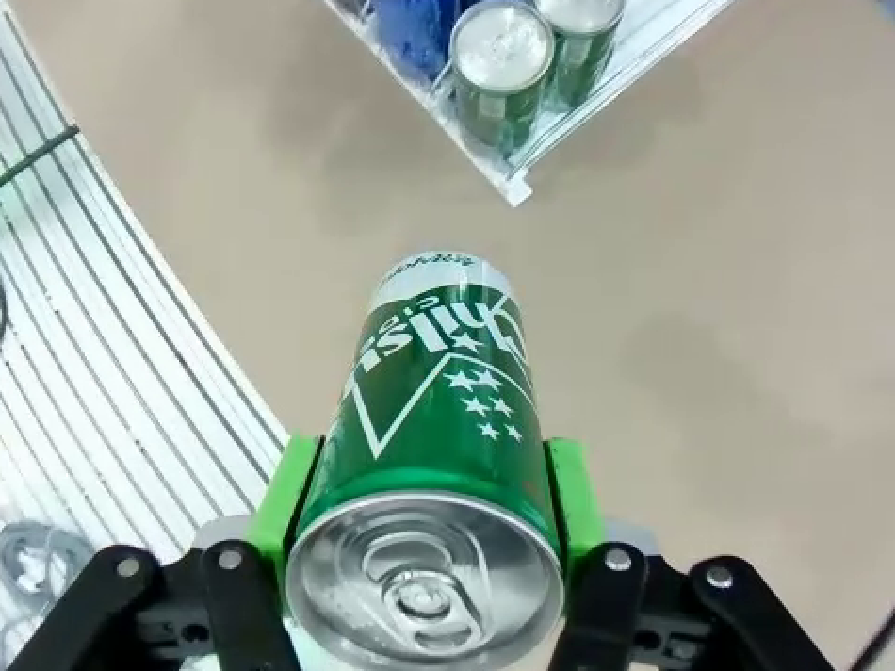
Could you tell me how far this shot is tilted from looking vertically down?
approximately 4 degrees
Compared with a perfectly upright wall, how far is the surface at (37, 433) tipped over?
approximately 89 degrees
